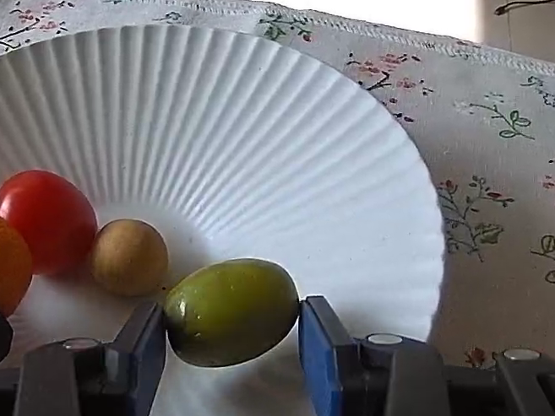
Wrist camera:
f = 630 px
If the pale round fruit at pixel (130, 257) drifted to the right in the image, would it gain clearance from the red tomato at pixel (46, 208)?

yes

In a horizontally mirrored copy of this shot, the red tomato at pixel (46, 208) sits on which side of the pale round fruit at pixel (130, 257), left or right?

right

